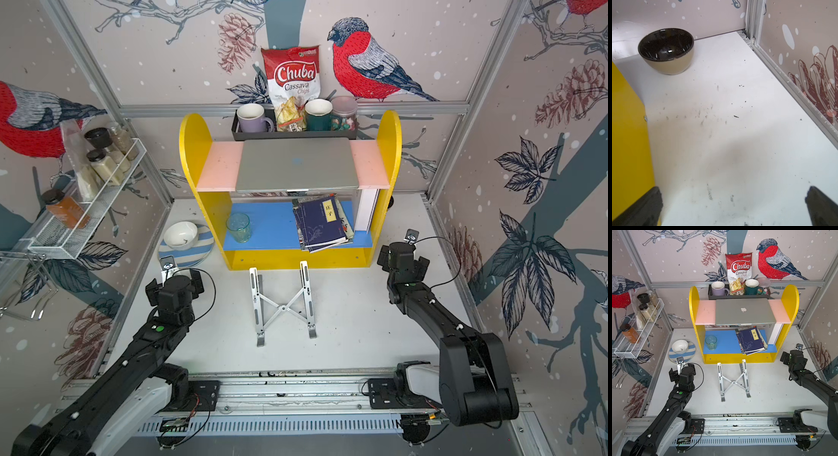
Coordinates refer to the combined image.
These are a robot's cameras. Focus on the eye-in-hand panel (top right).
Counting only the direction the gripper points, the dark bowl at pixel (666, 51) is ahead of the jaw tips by 30.3 cm.
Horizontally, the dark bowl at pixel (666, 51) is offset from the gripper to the left.
